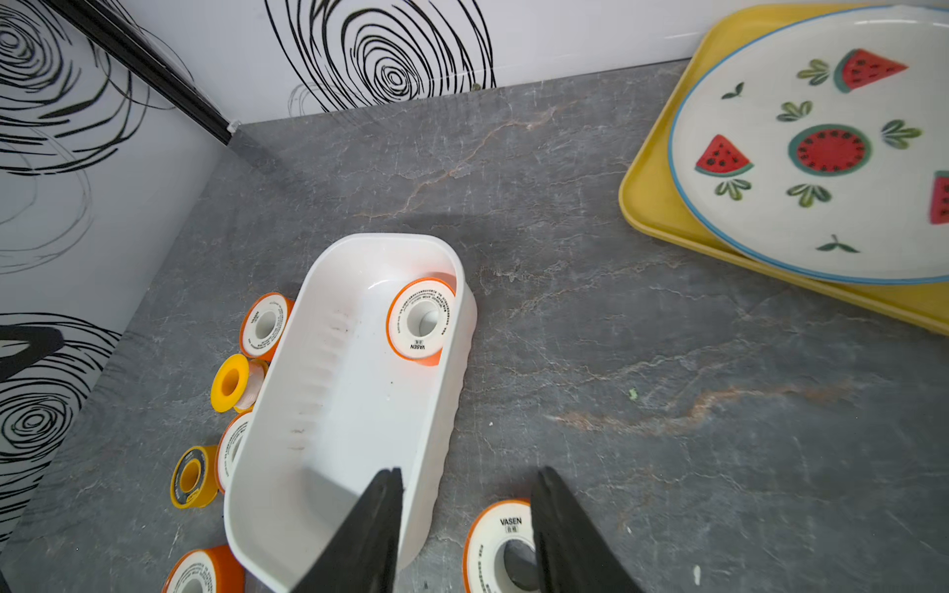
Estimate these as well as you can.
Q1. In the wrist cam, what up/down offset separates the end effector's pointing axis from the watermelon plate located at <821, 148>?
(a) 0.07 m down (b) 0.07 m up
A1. (b) 0.07 m up

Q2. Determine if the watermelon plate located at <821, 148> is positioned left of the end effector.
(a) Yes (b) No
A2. (b) No

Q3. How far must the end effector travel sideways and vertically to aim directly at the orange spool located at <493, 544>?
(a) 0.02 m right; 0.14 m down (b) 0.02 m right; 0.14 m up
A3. (a) 0.02 m right; 0.14 m down

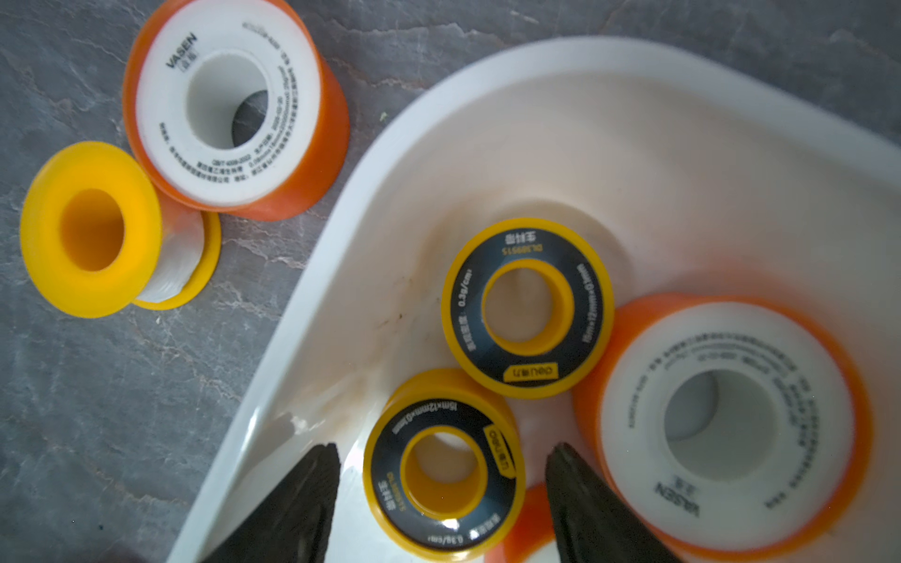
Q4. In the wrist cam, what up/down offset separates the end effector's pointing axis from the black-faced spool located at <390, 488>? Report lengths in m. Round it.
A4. 0.02 m down

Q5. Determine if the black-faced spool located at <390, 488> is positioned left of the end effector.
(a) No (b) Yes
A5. (b) Yes

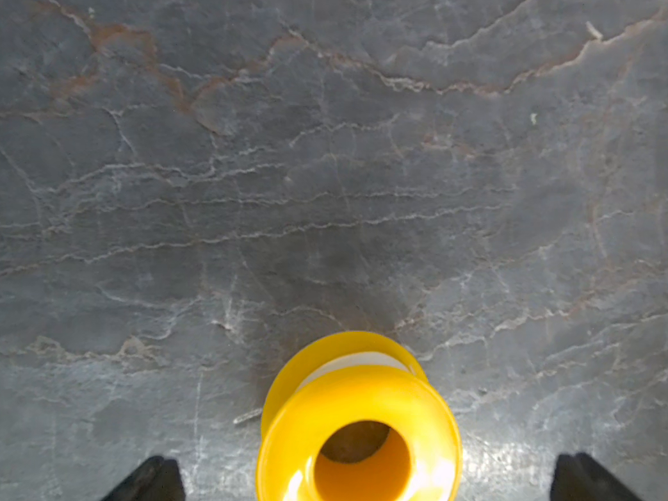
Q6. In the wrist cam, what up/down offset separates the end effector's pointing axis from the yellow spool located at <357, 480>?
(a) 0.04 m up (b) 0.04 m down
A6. (b) 0.04 m down

